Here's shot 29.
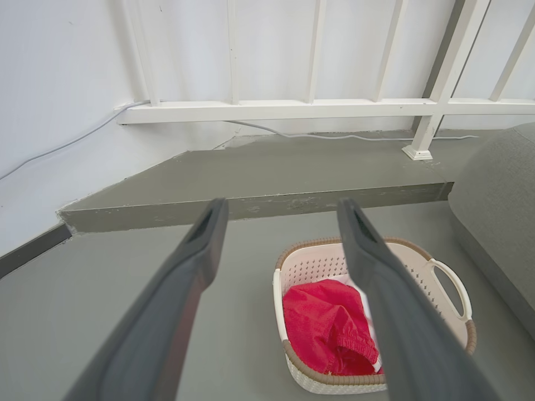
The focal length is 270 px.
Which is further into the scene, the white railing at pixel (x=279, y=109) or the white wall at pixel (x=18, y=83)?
the white railing
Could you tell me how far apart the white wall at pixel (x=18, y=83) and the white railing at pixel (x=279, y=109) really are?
roughly 20.9 inches
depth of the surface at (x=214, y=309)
roughly 21.6 inches
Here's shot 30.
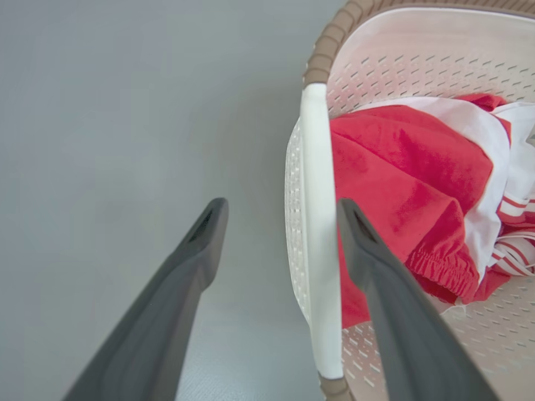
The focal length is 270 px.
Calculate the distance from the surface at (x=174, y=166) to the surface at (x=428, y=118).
roughly 7.7 inches
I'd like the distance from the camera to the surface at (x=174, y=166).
roughly 8.9 inches
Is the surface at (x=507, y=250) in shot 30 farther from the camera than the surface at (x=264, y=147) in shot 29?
no
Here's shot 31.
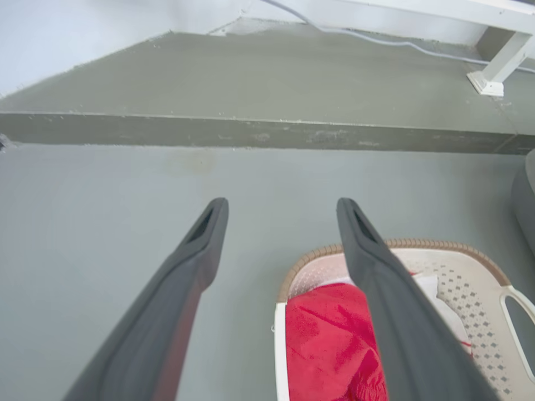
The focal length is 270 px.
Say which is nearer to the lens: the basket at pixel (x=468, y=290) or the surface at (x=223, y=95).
the basket at pixel (x=468, y=290)
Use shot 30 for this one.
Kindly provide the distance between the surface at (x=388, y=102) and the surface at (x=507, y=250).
roughly 6.3 inches
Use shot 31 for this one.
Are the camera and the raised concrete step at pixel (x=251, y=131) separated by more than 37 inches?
no
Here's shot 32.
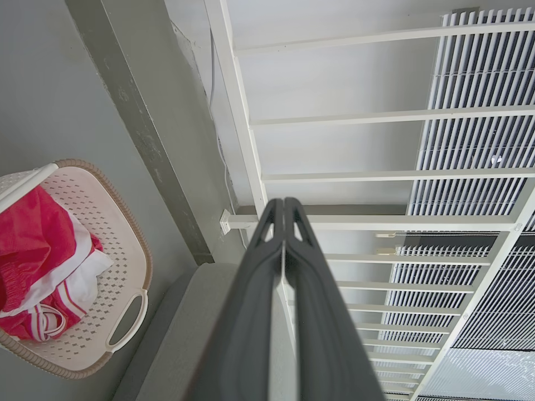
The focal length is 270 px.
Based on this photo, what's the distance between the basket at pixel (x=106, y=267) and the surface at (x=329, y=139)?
roughly 32.8 inches
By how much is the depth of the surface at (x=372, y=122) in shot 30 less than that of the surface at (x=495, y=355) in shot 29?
11.9 inches
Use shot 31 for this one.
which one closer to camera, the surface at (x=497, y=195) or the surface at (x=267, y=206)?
the surface at (x=267, y=206)
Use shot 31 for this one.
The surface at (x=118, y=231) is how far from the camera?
roughly 16.8 inches
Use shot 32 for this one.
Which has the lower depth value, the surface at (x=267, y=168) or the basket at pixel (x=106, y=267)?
the basket at pixel (x=106, y=267)
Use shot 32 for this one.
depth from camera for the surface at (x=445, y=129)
roughly 31.6 inches
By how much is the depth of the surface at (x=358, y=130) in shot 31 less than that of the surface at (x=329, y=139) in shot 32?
20.2 inches
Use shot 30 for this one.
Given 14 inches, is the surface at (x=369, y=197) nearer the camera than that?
yes
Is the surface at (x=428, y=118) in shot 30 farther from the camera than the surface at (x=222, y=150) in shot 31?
no
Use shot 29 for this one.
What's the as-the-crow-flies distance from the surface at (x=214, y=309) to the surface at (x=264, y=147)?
roughly 21.3 inches
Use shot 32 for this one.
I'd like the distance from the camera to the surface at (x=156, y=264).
roughly 30.3 inches
